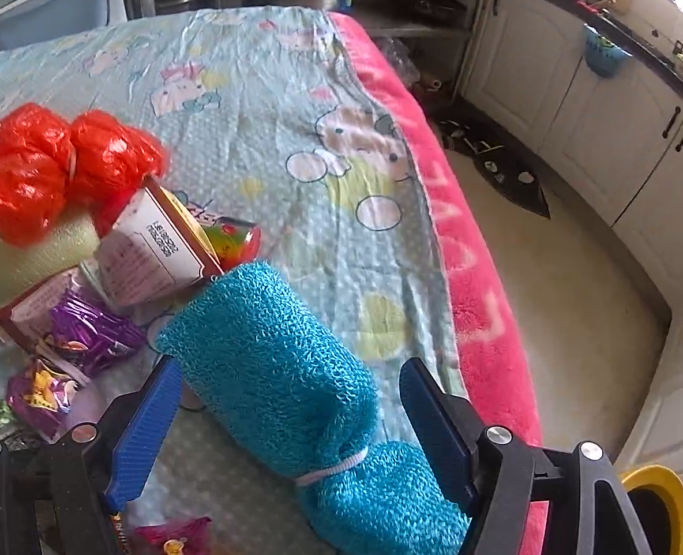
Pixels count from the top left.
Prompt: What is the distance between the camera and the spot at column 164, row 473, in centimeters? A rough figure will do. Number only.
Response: 12

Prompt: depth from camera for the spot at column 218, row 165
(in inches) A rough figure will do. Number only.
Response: 9

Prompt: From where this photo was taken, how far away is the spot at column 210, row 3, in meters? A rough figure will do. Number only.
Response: 0.73

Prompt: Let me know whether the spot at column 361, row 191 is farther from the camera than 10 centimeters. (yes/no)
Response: yes

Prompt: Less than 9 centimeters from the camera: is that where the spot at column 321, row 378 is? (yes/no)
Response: no

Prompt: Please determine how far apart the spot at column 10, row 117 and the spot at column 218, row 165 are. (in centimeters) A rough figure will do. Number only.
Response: 14

